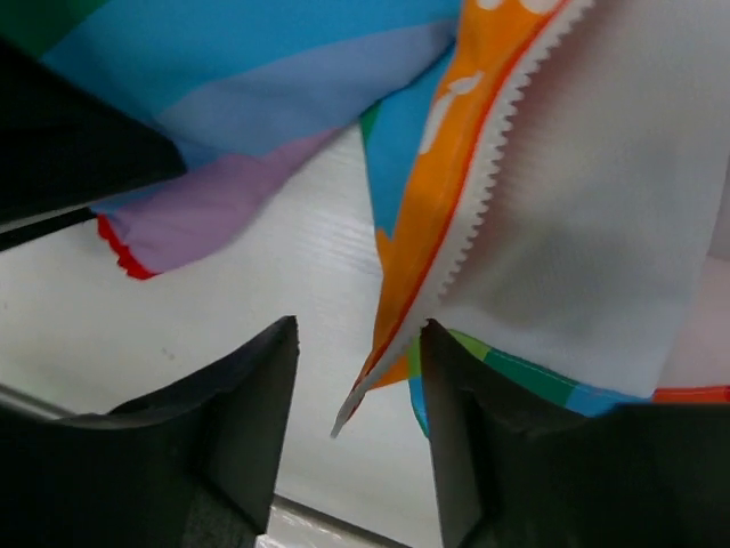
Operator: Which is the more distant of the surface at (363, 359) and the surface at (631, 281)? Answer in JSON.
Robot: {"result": "surface at (363, 359)"}
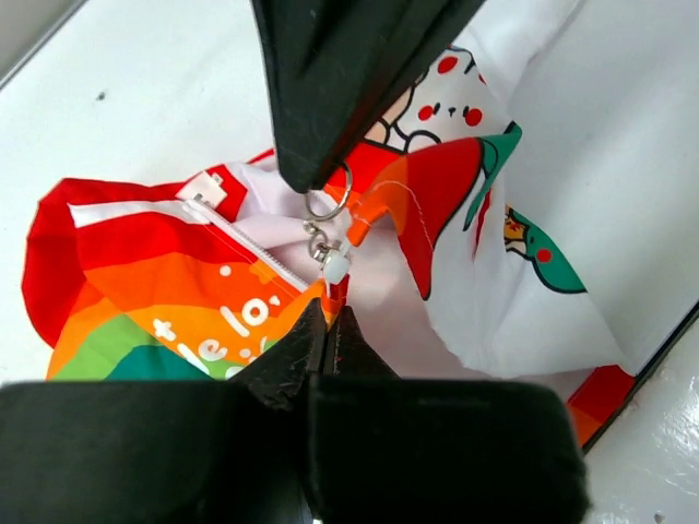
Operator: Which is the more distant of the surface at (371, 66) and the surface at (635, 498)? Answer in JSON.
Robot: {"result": "surface at (635, 498)"}
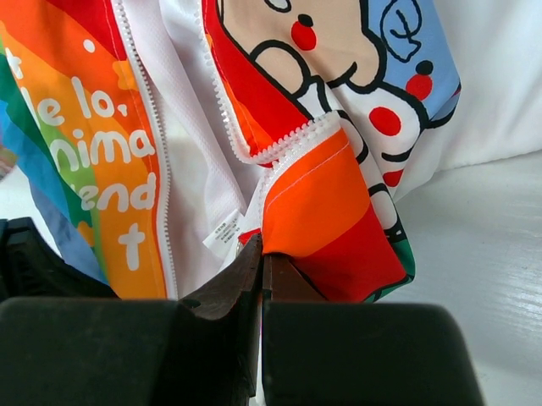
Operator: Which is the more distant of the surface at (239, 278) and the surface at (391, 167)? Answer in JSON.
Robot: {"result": "surface at (391, 167)"}
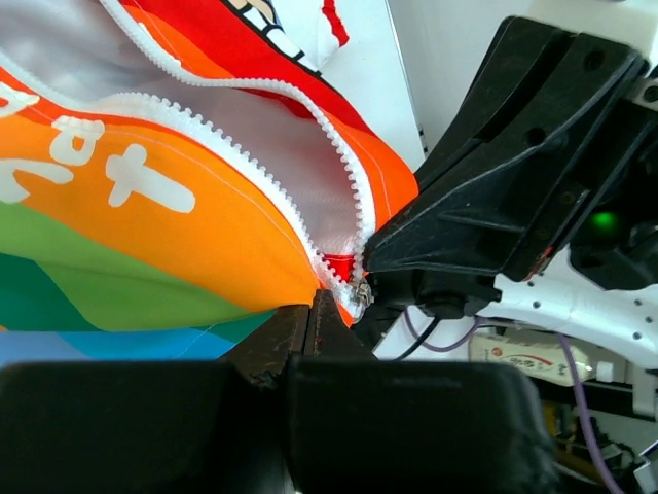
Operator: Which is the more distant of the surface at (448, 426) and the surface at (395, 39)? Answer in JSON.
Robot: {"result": "surface at (395, 39)"}
